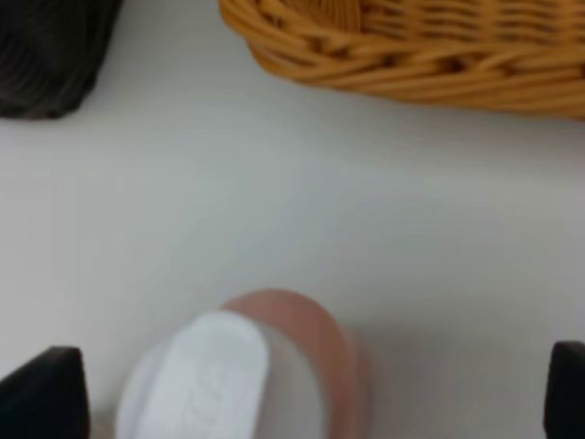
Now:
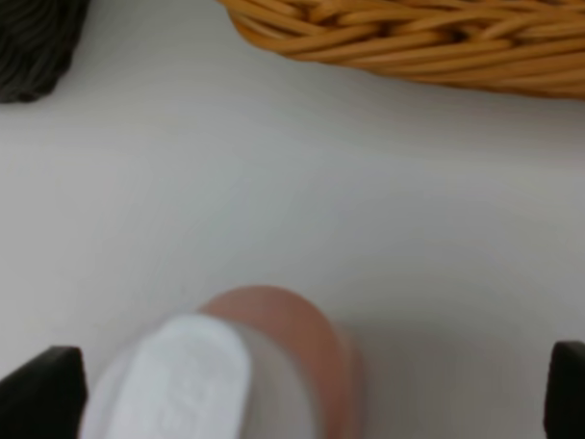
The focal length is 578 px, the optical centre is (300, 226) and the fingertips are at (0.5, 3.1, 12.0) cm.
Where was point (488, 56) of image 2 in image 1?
[483, 84]
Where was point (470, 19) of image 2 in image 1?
[469, 52]
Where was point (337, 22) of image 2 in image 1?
[347, 54]
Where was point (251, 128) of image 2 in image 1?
[265, 145]
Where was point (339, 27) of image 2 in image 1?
[348, 59]
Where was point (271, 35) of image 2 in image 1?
[286, 64]
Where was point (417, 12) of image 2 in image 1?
[419, 46]
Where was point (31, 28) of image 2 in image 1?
[60, 54]
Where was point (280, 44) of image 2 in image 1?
[294, 72]
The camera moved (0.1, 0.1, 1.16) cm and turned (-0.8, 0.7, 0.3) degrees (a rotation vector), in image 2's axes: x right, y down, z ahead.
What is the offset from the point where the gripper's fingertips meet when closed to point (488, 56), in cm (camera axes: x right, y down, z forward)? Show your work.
Match in image 1: (483, 84)
Lens distortion: small
Without the rotation = (483, 84) rotated by (0.8, -0.7, -0.3) degrees = (475, 75)
Shift in y = 75 - 56 = 19 px
Pixels from centre = 75 - 226 = -151 px
Depth = (focal length * move down - pixels from centre * move ahead) / shift = (578 * 0.1 - (-151) * 1.16) / 19 = (57.8 - (-175.16)) / 19 = 232.96 / 19 = 12.3 cm
Right of the camera = (x - centre x) * depth / focal length = (488 - 300) * 12.3 / 578 = 4.0 cm
Down from the camera = (y - centre y) * depth / focal length = (56 - 226) * 12.3 / 578 = -3.6 cm
From the fingertips = (right, down, depth) - fingertips = (4.0, -3.6, 12.3) - (0.5, 3.1, 12.0) = (3.5, -6.7, 0.3) cm
Would closing now pinch that exact spot? no
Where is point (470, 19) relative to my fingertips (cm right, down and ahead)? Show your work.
Match in image 1: (469, 52)
Lens distortion: small
Without the rotation = (469, 52) rotated by (0.8, -0.7, -0.3) degrees = (461, 43)
Shift in y = 43 - 19 = 24 px
Pixels from centre = 43 - 226 = -183 px
Depth = (focal length * move down - pixels from centre * move ahead) / shift = (578 * 0.1 - (-183) * 1.16) / 24 = (57.8 - (-212.28)) / 24 = 270.08 / 24 = 11.3 cm
Right of the camera = (x - centre x) * depth / focal length = (470 - 300) * 11.3 / 578 = 3.3 cm
Down from the camera = (y - centre y) * depth / focal length = (19 - 226) * 11.3 / 578 = -4.0 cm
From the fingertips = (right, down, depth) - fingertips = (3.3, -4.0, 11.3) - (0.5, 3.1, 12.0) = (2.8, -7.1, -0.7) cm
Would closing now pinch that exact spot? no
